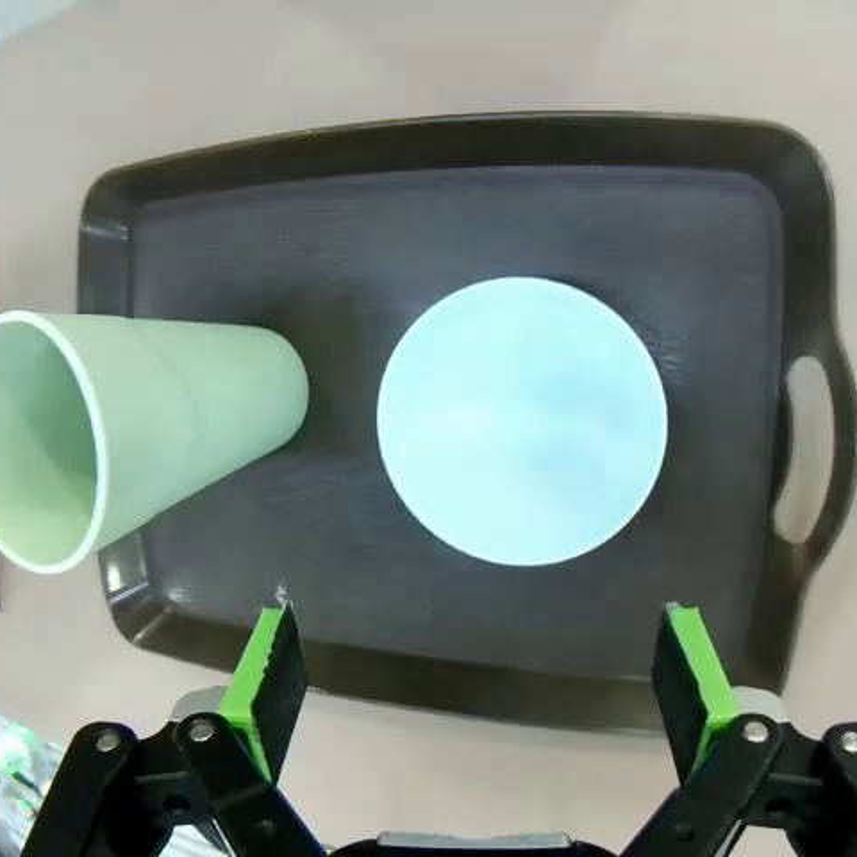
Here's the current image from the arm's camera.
Input: The bowl: how wide?
(1) 0.112 meters
(2) 0.012 meters
(3) 0.025 meters
(4) 0.053 meters
Output: (1) 0.112 meters
Input: distance from camera to the bowl?
(1) 0.257 meters
(2) 0.538 meters
(3) 1.125 meters
Output: (1) 0.257 meters
